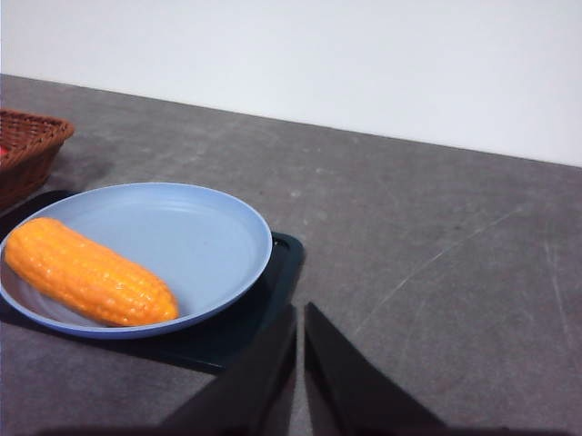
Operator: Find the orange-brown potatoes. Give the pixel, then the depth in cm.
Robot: Orange-brown potatoes not found
Operator: What is the depth value of the corn (cm)? Leave out the unit.
Robot: 26.4
Operator: Please tell me the depth of point <190, 235> as seen from the camera. Answer in cm. Leave out the unit.
Robot: 37.2
Operator: Now find how far point <304, 198> is from point <90, 272>. Answer in cm. Leave out the unit.
Robot: 26.4
Operator: What is the Euclidean distance between point <145, 155> and the plate seen at <210, 236> (cm)? Leave out the unit.
Robot: 22.7
